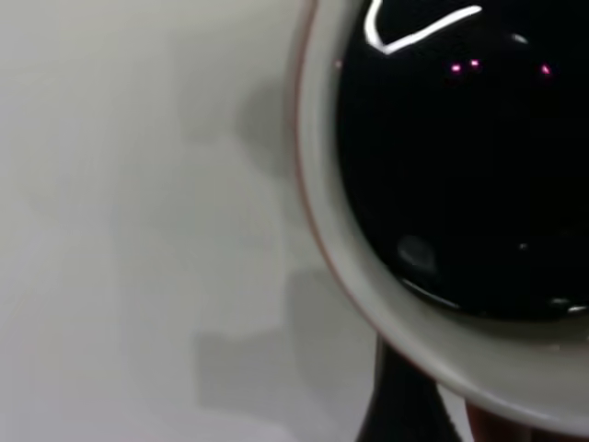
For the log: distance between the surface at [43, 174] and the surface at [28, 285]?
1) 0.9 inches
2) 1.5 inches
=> 2)
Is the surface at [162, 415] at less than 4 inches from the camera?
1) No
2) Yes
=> 1)
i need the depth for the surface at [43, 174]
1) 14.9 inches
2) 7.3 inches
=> 2)
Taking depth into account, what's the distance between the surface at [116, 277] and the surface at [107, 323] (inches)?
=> 0.7 inches
